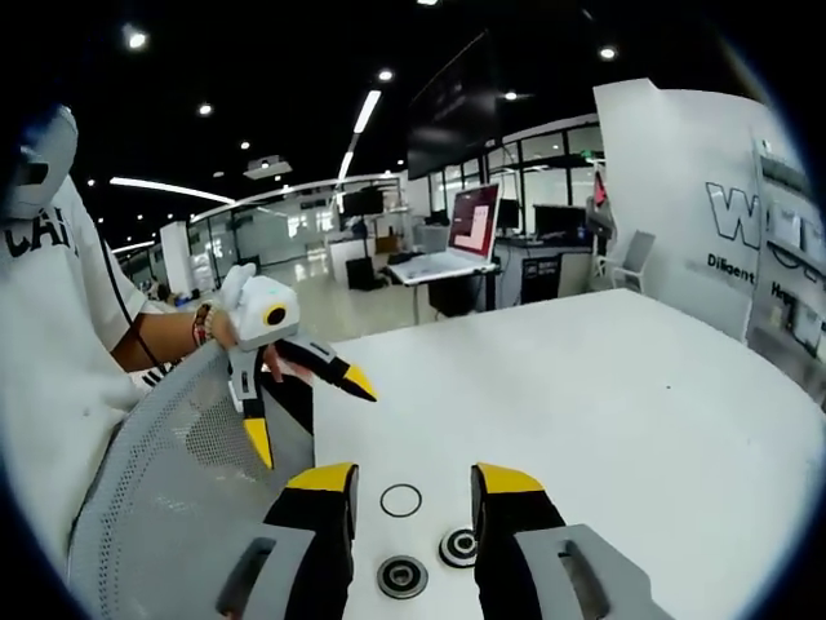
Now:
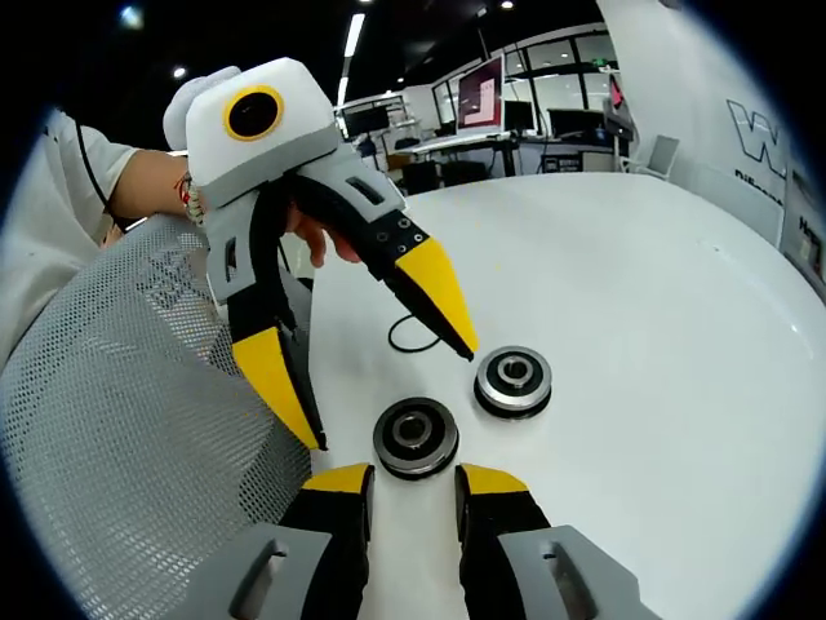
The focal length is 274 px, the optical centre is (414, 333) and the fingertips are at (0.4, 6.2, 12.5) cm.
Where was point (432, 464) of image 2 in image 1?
[412, 593]
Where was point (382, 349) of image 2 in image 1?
[375, 511]
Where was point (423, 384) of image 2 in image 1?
[406, 542]
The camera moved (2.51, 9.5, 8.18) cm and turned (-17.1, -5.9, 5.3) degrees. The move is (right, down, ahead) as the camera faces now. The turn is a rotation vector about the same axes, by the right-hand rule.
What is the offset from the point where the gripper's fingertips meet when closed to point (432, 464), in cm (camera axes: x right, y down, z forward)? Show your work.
Match in image 1: (412, 593)
Lens distortion: too large to triangulate
Depth by eye ≈ 11.3 cm
Right of the camera ≈ 0.8 cm
Down from the camera ≈ 5.9 cm
From the fingertips = (right, down, depth) - fingertips = (0.8, 5.9, 11.3) - (0.4, 6.2, 12.5) = (0.4, -0.3, -1.2) cm
Is that point where the fingertips would close? yes
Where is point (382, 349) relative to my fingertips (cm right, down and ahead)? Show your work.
Match in image 1: (375, 511)
Lens distortion: too large to triangulate
Depth by eye ≈ 20.2 cm
Right of the camera = (x - centre x) × depth / focal length = (382 - 414) × 20.2 / 274 = -2.4 cm
Down from the camera = (y - centre y) × depth / focal length = (349 - 333) × 20.2 / 274 = 1.2 cm
From the fingertips = (right, down, depth) - fingertips = (-2.4, 1.2, 20.2) - (0.4, 6.2, 12.5) = (-2.8, -5.0, 7.7) cm
Is that point where the fingertips would close? no
